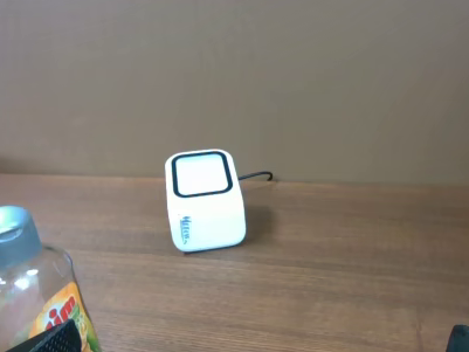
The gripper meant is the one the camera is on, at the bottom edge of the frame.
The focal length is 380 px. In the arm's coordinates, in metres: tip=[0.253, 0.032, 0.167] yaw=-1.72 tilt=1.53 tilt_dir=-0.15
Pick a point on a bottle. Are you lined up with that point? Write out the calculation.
Bottle: at (26, 290)
Spot straight below the gripper: below the image
Error right in the image: about -0.138 m
Error up in the image: about 0.099 m
Image right, in the arm's axes = (cos(yaw), sin(yaw)) = (cos(-1.72), sin(-1.72)) = (-0.149, -0.989)
Image up, in the arm's axes = (-sin(yaw), cos(yaw)) = (0.989, -0.149)
Move = error right * image right + error up * image up = -0.138 * (-0.149, -0.989) + 0.099 * (0.989, -0.149) = (0.118, 0.122) m
Goal = tip + move = (0.253, 0.032) + (0.118, 0.122) = (0.371, 0.154) m
Distance to move = sqrt(0.118^2 + 0.122^2) = 0.170 m
Lined up (within 0.02 m)? 0.170 >= 0.02, so no
